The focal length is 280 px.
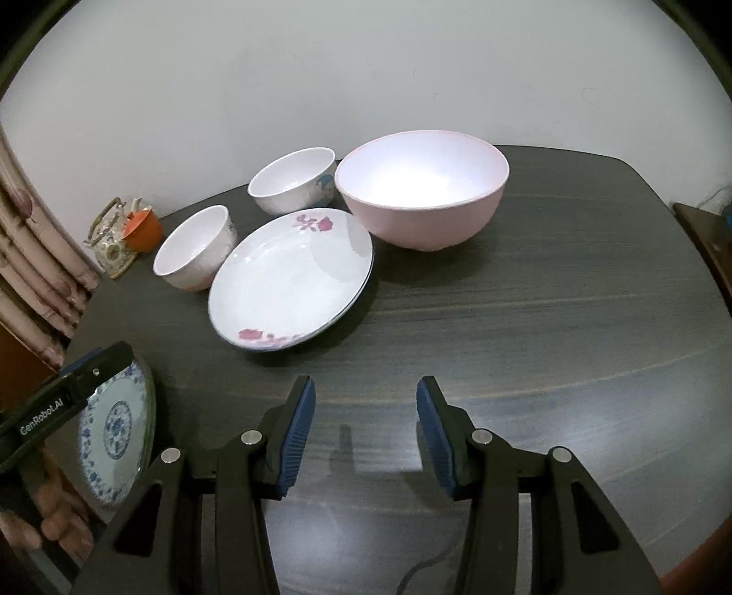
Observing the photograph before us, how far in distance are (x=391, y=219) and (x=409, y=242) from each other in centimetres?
3.1

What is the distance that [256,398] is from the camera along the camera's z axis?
8.78 inches

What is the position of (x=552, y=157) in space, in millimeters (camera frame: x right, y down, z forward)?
(309, -249, 338)

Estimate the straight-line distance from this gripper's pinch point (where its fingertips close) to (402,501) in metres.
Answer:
0.099

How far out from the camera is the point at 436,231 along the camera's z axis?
0.670ft

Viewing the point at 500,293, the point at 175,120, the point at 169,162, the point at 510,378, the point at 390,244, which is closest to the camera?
the point at 510,378

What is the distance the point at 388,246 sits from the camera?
0.949 ft

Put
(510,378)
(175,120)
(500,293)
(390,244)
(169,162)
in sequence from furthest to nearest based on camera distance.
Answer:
(169,162)
(175,120)
(390,244)
(500,293)
(510,378)

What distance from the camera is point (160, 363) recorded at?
0.900 ft

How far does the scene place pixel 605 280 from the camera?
0.205 m

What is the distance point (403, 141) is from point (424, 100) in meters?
0.152

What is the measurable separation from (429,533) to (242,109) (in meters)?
0.577

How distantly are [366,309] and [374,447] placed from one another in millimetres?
119

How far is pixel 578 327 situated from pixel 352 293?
0.664 feet

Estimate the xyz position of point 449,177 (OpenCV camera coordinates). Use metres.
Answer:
(0.089, -0.138, 0.263)

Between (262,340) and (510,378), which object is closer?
(510,378)

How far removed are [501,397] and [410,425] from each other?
0.228 feet

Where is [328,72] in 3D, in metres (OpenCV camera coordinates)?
(-0.053, -0.348, 0.304)

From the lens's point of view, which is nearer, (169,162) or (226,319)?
(226,319)

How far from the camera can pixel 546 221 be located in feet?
0.862

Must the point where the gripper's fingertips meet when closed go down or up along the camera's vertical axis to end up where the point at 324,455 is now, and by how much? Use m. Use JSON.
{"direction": "down", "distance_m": 0.070}

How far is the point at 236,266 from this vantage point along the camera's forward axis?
0.974 feet

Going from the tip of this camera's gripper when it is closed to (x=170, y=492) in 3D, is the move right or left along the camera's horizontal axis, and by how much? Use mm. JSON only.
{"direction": "left", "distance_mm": 51}

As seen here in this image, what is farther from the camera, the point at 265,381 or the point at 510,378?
the point at 265,381

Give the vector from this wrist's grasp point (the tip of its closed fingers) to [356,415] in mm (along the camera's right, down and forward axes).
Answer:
(-7, 42, 69)

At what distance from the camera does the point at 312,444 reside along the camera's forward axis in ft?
0.625

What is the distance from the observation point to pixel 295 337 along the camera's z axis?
22.2 centimetres
